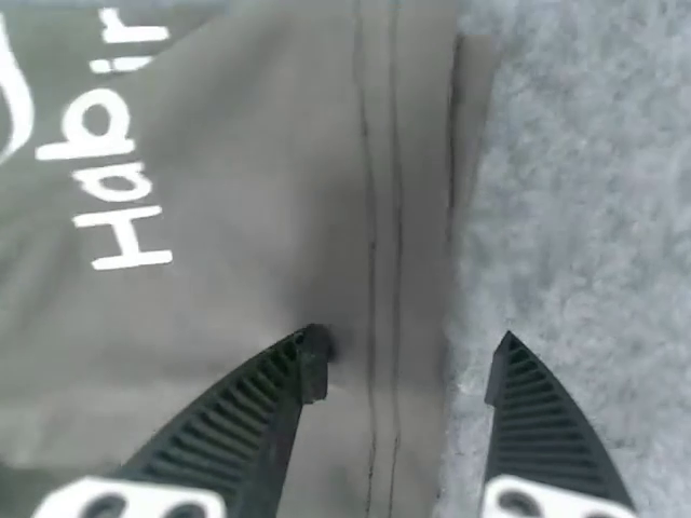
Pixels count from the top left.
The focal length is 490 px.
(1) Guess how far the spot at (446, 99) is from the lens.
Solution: Looks like 11.4 cm.
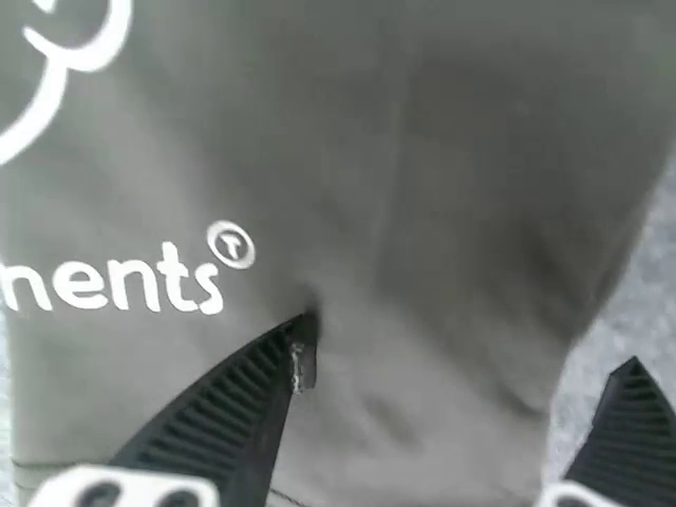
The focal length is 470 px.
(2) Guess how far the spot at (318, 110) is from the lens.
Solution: Looks like 11.5 cm.
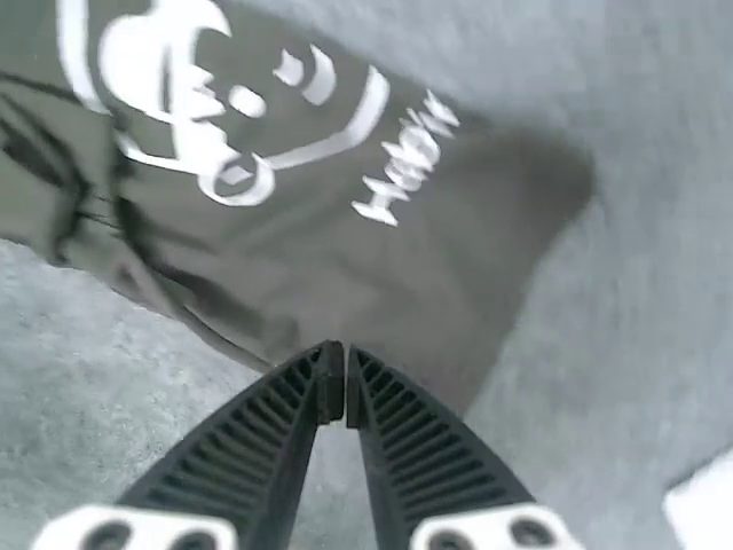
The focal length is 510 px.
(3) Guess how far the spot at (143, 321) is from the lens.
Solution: Looks like 25.1 cm.
